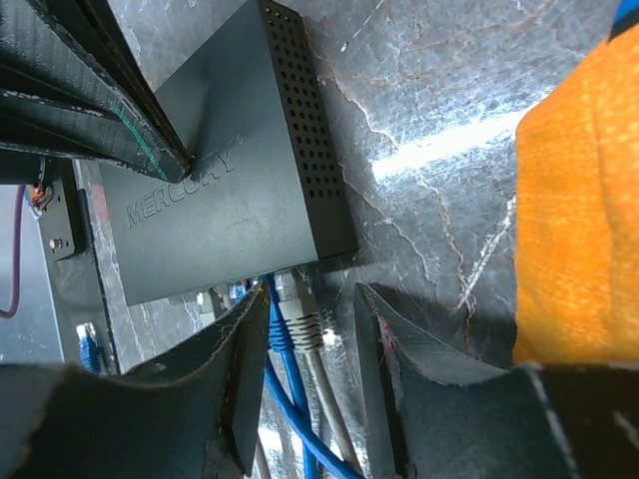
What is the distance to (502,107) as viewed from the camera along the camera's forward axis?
11.4cm

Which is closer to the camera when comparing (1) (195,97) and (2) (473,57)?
(2) (473,57)

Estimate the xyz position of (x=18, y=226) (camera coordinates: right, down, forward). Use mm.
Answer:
(-317, -15, 410)

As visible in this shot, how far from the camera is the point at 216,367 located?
7.5cm

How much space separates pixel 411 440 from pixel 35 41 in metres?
0.158

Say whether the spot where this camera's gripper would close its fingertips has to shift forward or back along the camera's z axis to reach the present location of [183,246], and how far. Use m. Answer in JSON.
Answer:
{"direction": "forward", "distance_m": 0.039}

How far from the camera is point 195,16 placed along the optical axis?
203 mm

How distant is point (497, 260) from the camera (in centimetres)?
12.0

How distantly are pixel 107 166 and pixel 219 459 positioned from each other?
212 millimetres

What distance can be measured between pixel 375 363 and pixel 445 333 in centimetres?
4.6

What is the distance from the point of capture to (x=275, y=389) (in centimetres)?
17.2

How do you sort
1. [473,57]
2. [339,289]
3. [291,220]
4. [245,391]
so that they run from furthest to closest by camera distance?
[339,289], [291,220], [473,57], [245,391]

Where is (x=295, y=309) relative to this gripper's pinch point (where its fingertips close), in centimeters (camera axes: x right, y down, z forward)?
(-0.7, 0.7, 0.6)

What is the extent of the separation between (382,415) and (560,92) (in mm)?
78

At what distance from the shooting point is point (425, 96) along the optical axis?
0.423 ft

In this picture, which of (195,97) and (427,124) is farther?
(195,97)

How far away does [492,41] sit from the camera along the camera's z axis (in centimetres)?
11.4

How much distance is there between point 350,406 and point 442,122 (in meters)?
0.118

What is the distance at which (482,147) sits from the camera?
0.119 meters

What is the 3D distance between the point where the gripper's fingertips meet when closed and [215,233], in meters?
0.053

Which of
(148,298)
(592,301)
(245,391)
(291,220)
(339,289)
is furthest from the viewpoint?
(148,298)

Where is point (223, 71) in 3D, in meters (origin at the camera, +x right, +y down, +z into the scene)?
(-0.038, -0.068, 0.155)

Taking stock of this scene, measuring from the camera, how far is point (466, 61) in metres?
0.119

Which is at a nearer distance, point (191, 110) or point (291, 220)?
point (291, 220)

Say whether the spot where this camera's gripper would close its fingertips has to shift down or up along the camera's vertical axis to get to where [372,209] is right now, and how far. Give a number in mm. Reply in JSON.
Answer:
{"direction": "up", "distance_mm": 33}

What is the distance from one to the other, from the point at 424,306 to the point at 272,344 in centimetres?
7.0

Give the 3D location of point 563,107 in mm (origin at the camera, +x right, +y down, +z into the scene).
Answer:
(46, -25, 72)
